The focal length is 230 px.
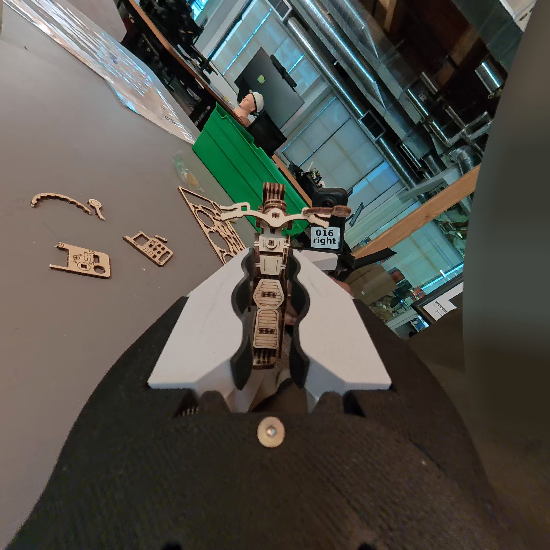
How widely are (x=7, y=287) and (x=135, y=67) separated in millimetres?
676

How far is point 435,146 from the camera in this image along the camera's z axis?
3.787m

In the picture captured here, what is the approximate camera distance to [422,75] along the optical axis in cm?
327.8

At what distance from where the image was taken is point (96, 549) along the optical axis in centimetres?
3.6

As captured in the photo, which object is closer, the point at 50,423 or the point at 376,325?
the point at 376,325

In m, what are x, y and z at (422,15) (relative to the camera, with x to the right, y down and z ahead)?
(1.875, -3.294, 2.931)

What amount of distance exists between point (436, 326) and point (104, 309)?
0.338m

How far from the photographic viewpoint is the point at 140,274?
0.628 ft

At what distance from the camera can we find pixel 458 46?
2.782 metres

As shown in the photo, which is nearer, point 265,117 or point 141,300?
point 141,300

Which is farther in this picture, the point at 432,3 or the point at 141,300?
the point at 432,3

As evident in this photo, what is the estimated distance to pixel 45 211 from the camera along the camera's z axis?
0.161m

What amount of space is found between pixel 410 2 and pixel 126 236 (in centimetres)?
477.1

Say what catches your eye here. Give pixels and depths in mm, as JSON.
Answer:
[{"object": "grey table", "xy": [74, 312], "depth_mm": 137}, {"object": "green bin", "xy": [238, 160], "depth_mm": 472}, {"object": "curved toothed strip", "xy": [58, 196], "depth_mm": 173}, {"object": "slotted plate", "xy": [149, 248], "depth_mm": 212}, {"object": "wooden motorcycle model", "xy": [269, 267], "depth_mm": 141}, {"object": "forked plate", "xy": [82, 260], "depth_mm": 156}]

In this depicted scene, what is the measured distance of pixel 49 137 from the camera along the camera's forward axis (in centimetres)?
20.5

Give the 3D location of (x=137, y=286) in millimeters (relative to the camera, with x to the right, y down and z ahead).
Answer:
(-108, 9, 181)

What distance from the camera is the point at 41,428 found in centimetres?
10.0

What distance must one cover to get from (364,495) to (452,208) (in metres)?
5.514
